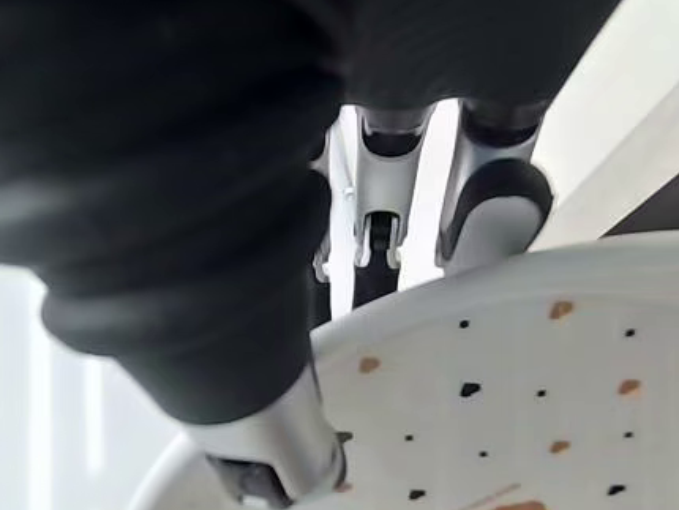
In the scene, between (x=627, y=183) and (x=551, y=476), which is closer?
(x=551, y=476)

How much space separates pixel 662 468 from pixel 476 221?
0.11 metres

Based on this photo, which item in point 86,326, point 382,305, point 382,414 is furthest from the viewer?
point 382,414

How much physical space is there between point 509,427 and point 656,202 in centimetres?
12.9

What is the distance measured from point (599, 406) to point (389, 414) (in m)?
0.06

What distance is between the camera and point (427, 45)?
0.07 meters

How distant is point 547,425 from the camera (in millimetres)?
145

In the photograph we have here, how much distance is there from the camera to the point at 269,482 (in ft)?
0.28

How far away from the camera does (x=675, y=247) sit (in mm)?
110

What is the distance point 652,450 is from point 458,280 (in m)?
0.09

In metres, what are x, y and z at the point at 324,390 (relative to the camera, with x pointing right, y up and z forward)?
(-0.004, -0.035, 0.122)

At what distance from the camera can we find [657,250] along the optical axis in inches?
4.33

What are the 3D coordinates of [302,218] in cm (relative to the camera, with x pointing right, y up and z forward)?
(-0.5, 0.5, 6.2)

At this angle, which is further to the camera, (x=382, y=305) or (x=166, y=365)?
(x=382, y=305)

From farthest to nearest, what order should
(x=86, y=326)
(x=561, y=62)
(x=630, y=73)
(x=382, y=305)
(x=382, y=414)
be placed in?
1. (x=630, y=73)
2. (x=382, y=414)
3. (x=382, y=305)
4. (x=561, y=62)
5. (x=86, y=326)

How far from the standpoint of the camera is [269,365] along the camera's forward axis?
0.07 meters

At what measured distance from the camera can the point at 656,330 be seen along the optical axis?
0.420 feet

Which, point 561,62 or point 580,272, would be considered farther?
point 580,272

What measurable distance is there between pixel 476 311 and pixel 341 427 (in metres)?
0.05

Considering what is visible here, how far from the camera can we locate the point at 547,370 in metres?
0.13

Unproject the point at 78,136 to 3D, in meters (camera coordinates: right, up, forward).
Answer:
(-0.025, 0.011, 0.044)

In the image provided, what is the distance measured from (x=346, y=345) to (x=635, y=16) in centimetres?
15.3

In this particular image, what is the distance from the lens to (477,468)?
0.15 metres
